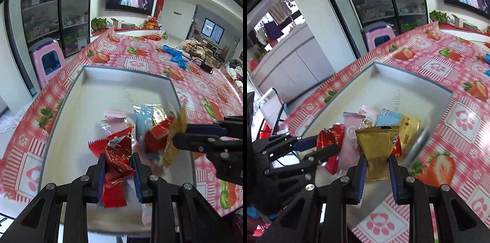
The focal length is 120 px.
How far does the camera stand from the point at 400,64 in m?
0.295

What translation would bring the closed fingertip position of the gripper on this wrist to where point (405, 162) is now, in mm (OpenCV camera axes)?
(46, 20, 39)

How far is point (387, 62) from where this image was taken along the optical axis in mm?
306

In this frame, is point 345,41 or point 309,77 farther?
point 309,77

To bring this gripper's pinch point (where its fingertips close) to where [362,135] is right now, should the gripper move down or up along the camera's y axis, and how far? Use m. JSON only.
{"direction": "up", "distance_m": 0.029}

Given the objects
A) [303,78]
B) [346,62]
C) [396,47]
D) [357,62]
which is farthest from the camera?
[303,78]

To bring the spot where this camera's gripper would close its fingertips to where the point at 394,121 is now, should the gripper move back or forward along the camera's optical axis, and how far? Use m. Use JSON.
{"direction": "forward", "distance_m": 0.055}

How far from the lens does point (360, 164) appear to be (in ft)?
0.310

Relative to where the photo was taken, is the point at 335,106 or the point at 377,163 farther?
the point at 335,106

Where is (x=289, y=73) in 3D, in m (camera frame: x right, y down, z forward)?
(-0.987, -0.601, 1.088)

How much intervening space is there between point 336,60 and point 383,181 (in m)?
1.218

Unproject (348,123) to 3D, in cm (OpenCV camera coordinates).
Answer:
(-3.3, 0.3, 19.0)

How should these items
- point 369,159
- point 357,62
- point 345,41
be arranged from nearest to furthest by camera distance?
point 369,159 → point 357,62 → point 345,41

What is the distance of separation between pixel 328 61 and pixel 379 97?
121.5 cm

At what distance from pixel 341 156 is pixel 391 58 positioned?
1.001 ft

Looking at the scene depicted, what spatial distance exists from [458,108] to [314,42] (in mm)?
1308

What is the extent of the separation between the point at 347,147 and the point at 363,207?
0.342 ft

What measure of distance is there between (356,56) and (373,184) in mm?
1225

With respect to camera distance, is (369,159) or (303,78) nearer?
(369,159)

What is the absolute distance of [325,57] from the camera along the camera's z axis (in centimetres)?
109.3

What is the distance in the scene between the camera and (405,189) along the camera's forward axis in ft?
0.219

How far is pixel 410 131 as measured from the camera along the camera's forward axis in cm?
17.5

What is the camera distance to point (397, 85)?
24.9cm

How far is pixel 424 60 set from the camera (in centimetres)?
28.2

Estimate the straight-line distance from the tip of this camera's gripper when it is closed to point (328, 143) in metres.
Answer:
0.080

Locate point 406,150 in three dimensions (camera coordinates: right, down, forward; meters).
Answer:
(0.059, 0.045, 0.168)

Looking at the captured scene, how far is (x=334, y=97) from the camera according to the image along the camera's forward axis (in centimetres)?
24.7
